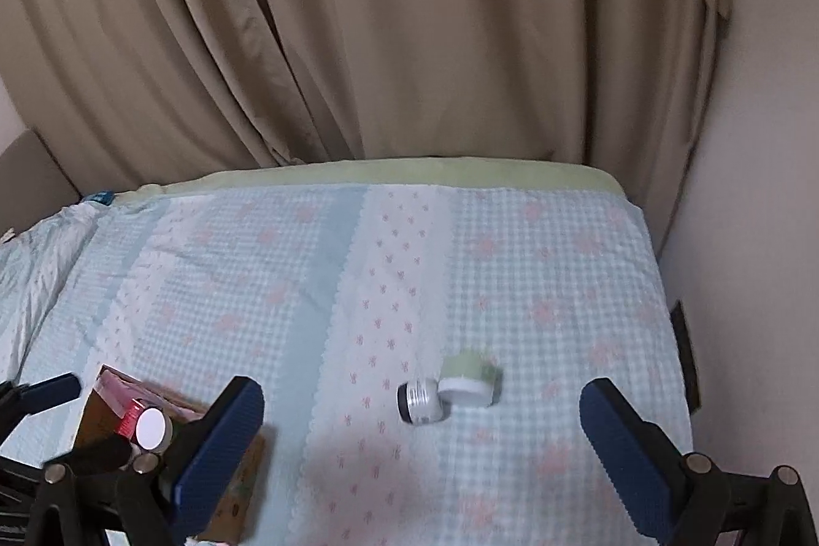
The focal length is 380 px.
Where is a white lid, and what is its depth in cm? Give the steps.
Pixel: (464, 391)
Edge pixels: (438, 390), (493, 393)
Span in the image = sqrt((493 - 438)^2 + (393 - 390)^2) = 55 px
Real span: about 6.4 cm
Depth = focal length * real span / span in the image = 380 * 6.4 / 55 = 44.2 cm
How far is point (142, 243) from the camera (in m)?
0.769
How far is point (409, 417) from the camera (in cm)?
43.2
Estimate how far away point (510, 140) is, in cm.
76.3
